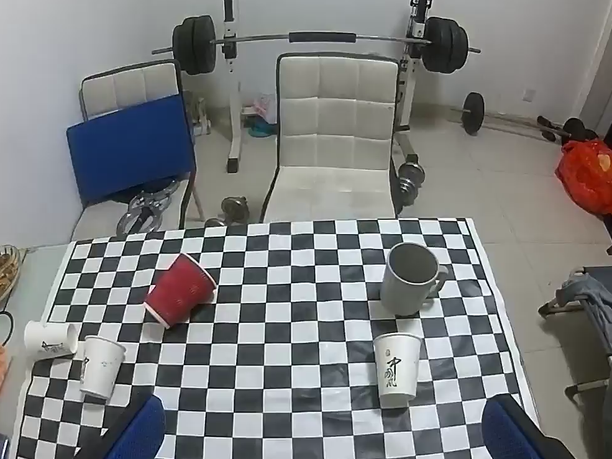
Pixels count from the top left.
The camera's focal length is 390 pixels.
Prompt: Scanning the photo from top to bottom, do you reach the grey mug before the white paper cup at (396, 351)?
Response: Yes.

Prompt: To wedge a folded napkin into the gap between the grey mug and the red cup at (186, 284), which side of the red cup at (186, 284) should it go against, from the camera's view: left or right?
Response: Right.

Prompt: Would panning the wrist camera slightly right bring the grey mug nearer the image centre?
Response: Yes.

Prompt: In a mirror-image copy of this picture, where would the white paper cup at (396, 351) be relative to the red cup at (186, 284): left or right?
Response: Left.

